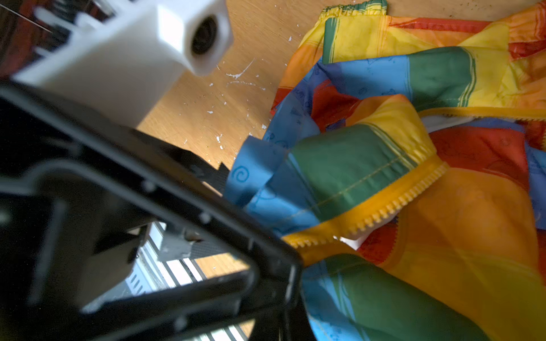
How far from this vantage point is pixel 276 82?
11.58 inches

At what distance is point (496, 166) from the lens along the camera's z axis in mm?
144

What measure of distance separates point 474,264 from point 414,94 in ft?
0.475

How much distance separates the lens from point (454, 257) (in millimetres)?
127

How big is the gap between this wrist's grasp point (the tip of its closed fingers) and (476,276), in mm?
127

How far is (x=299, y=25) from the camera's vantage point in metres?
0.291

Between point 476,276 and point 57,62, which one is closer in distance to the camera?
point 57,62

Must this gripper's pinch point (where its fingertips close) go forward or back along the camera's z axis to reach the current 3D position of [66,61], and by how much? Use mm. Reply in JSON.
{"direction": "back", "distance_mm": 27}

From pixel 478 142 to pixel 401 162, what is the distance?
0.406 ft

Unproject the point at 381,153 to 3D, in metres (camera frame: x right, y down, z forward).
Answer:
(0.050, -0.007, 0.093)

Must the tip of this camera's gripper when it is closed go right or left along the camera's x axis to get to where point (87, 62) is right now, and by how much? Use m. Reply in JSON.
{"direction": "left", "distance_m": 0.070}

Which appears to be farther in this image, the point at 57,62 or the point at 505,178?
the point at 505,178

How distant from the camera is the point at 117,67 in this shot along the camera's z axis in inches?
3.11

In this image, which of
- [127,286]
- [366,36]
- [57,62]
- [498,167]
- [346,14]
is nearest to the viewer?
[57,62]

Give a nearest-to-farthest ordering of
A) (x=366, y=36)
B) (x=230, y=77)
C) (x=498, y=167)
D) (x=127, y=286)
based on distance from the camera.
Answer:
1. (x=498, y=167)
2. (x=366, y=36)
3. (x=230, y=77)
4. (x=127, y=286)

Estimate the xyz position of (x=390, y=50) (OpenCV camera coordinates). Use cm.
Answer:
(13.2, -13.1, 22.5)

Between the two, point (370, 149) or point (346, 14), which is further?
point (346, 14)

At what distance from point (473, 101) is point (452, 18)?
11.5 cm

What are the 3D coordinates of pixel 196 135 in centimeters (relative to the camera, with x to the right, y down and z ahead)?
(-14.3, -5.4, 33.4)

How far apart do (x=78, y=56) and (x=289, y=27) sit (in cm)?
29.7

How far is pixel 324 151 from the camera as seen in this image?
0.092 meters

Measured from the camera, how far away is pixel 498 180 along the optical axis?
134mm

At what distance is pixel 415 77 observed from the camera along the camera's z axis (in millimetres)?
187

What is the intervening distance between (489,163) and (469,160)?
0.011 meters

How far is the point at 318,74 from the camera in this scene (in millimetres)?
207

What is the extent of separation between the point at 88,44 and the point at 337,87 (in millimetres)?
198

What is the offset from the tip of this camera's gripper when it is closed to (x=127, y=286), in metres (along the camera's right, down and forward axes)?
(-0.275, 0.152, 0.254)
